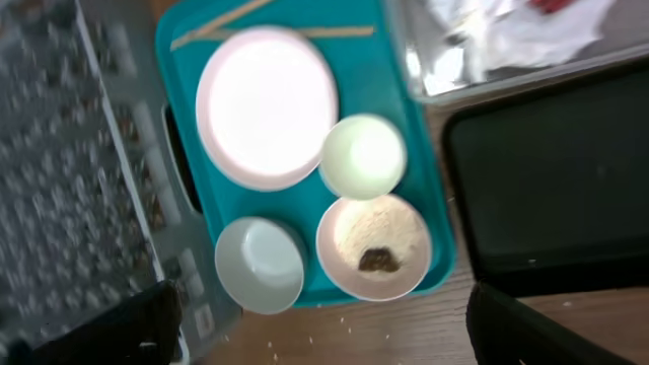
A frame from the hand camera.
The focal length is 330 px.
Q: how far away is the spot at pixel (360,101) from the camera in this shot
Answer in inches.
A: I'd say 14.4 in.
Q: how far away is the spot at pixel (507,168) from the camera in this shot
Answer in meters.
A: 0.328 m or so.
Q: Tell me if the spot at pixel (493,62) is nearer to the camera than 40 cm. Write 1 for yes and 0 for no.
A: 1
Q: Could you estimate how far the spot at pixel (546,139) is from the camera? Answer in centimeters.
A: 31.3 cm.
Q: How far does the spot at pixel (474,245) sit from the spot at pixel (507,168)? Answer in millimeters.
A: Approximately 88 mm.
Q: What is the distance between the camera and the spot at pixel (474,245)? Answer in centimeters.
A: The spot at pixel (474,245) sits about 35.0 cm away.
